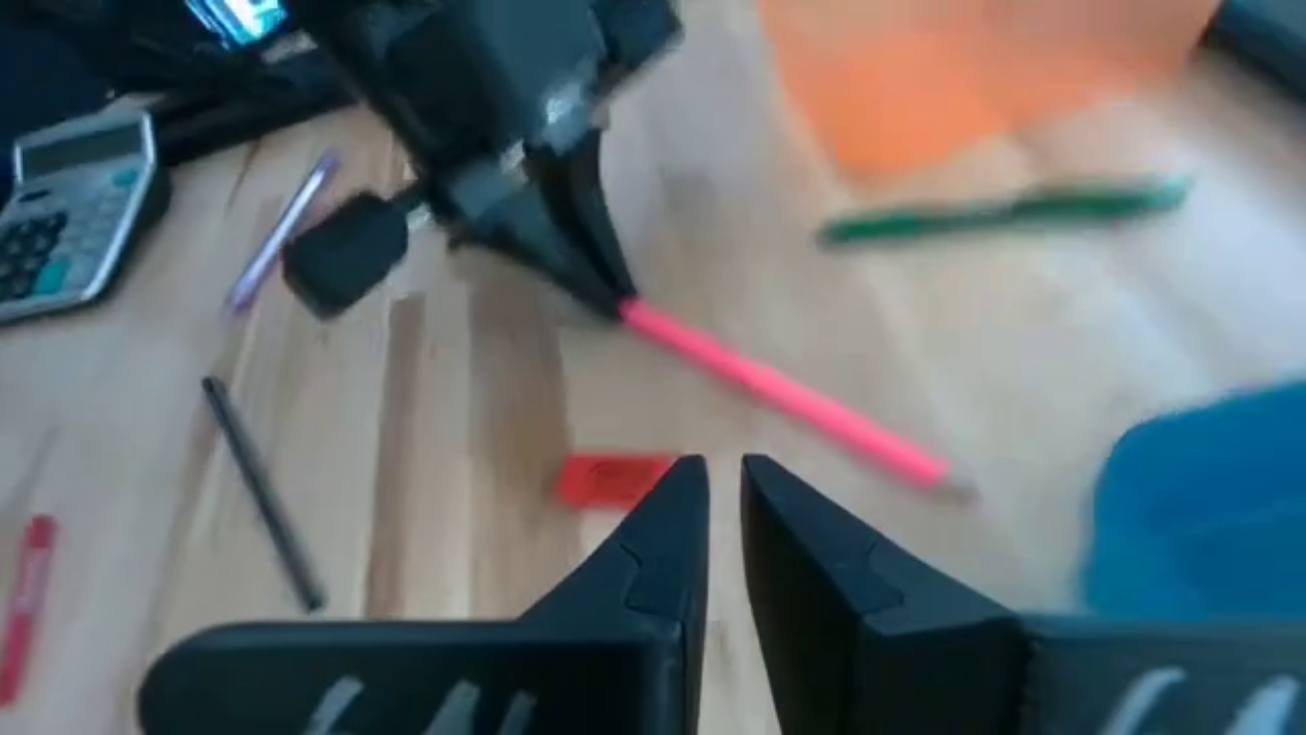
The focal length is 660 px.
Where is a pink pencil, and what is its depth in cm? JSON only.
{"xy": [772, 386], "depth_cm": 25.3}
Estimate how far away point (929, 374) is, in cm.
24.1
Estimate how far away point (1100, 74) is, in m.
0.29
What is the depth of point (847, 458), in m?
0.23
